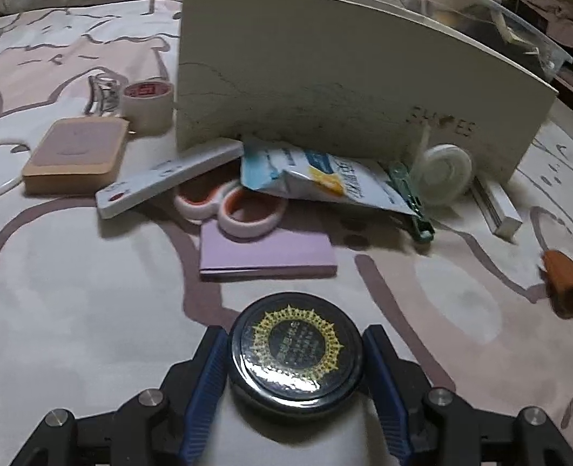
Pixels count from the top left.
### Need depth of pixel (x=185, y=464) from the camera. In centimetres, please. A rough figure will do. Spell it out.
six centimetres

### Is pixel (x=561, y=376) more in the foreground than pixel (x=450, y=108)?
yep

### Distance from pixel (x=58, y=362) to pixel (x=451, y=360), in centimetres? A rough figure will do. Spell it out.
seventeen centimetres

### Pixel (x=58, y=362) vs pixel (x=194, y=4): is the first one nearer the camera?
yep

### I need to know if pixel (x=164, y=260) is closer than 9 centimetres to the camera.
nope

